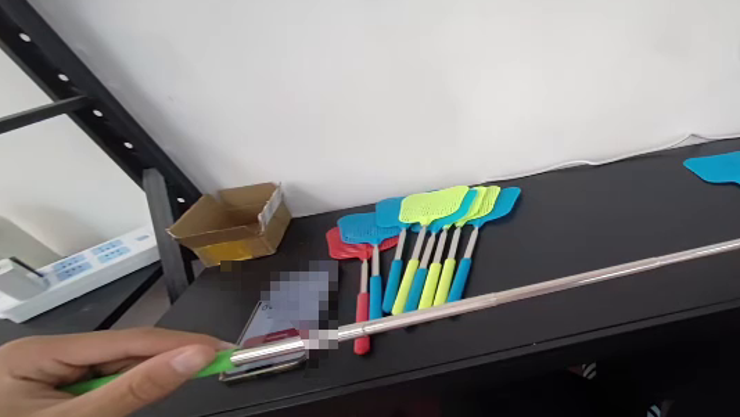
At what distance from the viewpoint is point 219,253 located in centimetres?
72.2

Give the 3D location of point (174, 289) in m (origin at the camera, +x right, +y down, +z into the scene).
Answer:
(-0.240, 0.139, 0.780)

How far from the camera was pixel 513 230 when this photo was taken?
0.57 meters

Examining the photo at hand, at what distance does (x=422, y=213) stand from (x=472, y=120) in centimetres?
20.1

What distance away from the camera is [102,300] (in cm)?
78.0

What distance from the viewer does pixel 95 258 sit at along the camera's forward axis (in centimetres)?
82.4

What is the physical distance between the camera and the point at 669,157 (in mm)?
612

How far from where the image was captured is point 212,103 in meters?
0.73

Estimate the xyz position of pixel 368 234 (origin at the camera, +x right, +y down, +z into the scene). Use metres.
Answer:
(0.004, 0.045, 0.670)

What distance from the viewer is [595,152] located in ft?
2.15

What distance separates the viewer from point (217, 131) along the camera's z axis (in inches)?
29.86

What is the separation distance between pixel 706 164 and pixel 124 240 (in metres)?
0.88

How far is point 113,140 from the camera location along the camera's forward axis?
75.2 centimetres

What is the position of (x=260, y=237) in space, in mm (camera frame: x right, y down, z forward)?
(-130, 46, 707)
